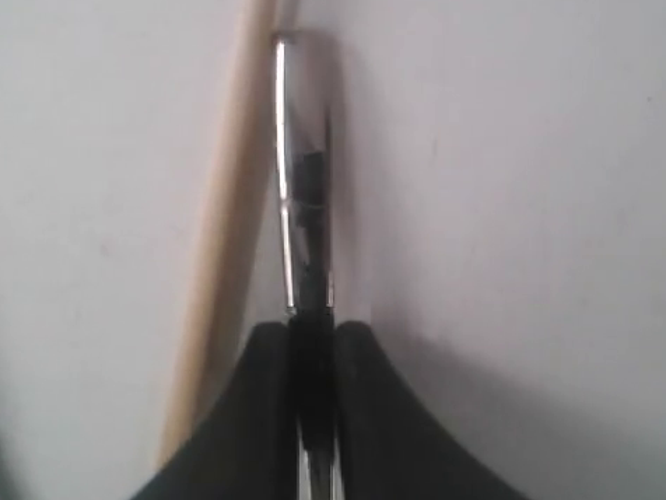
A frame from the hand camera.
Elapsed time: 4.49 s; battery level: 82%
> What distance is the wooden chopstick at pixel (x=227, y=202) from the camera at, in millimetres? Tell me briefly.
Roughly 130 mm.
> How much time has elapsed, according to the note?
The elapsed time is 4.49 s.
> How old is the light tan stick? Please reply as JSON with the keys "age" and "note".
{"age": null, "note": "The stick's age can't be told from the photo."}
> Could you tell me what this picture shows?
It is a blurry close-up of dark gripper fingers around a slim, shiny, partly dark object, with a light tan stick beside it on a pale surface.
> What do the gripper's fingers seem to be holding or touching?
They appear to be closed around a slim, shiny object with dark parts.
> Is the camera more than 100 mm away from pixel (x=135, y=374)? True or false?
true
